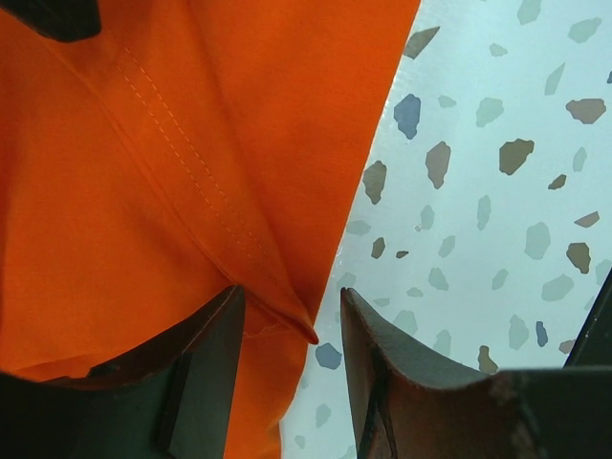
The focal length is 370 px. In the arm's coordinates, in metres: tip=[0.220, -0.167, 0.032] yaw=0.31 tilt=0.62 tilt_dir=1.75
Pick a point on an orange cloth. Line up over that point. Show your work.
Orange cloth: pixel (185, 147)
Where the gripper would land: (289, 280)
Error right in the image ≈ -0.040 m
Error up in the image ≈ 0.057 m
Image right, in the arm's axes = (cos(yaw), sin(yaw)) = (cos(0.31), sin(0.31)) = (0.952, 0.305)
Image up, in the arm's axes = (-sin(yaw), cos(yaw)) = (-0.305, 0.952)
Move = error right × image right + error up × image up = -0.040 × (0.952, 0.305) + 0.057 × (-0.305, 0.952) = (-0.055, 0.042) m
Target = tip + move = (0.220, -0.167) + (-0.055, 0.042) = (0.165, -0.125) m
Length of the move = √((-0.055)² + 0.042²) = 0.069 m
Already lined up (within 0.02 m)? 0.069 ≥ 0.02, so no
